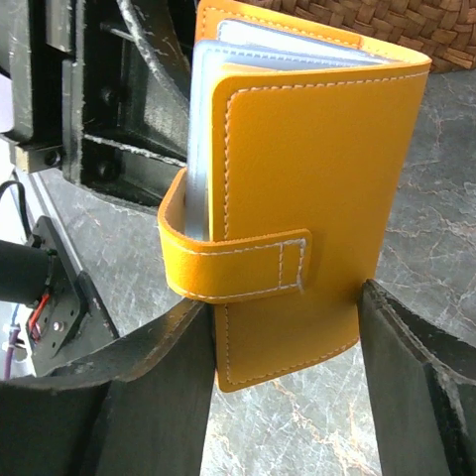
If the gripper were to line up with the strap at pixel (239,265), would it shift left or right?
Hmm, left.

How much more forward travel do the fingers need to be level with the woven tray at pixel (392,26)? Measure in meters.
The woven tray at pixel (392,26) is 0.140 meters ahead.

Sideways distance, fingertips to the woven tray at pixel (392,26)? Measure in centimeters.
5.1 centimeters right, more or less.

